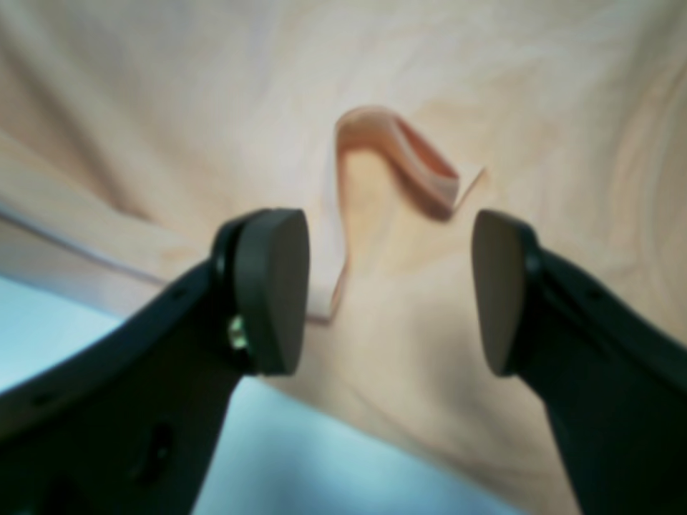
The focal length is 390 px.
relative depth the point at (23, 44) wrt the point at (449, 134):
52 millimetres
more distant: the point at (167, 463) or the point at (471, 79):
the point at (471, 79)
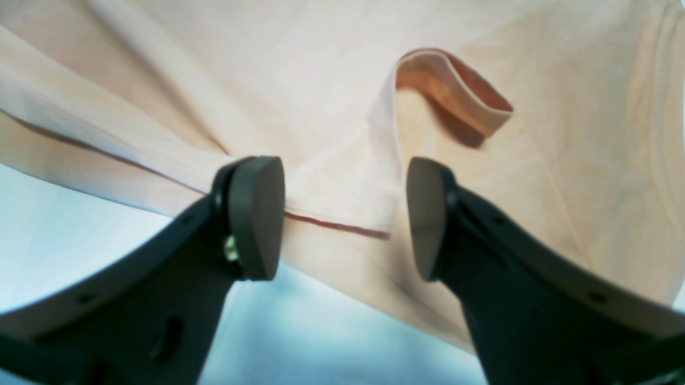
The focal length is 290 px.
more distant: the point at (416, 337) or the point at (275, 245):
the point at (416, 337)
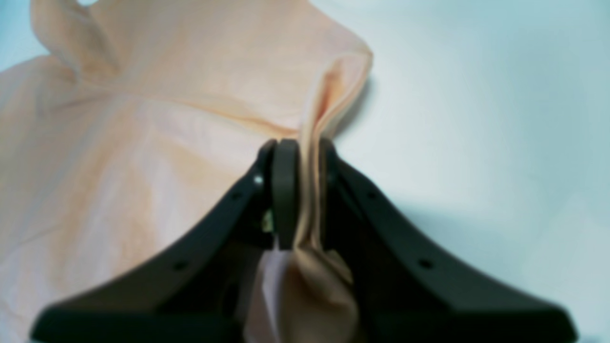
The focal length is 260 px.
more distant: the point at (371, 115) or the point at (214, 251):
the point at (371, 115)
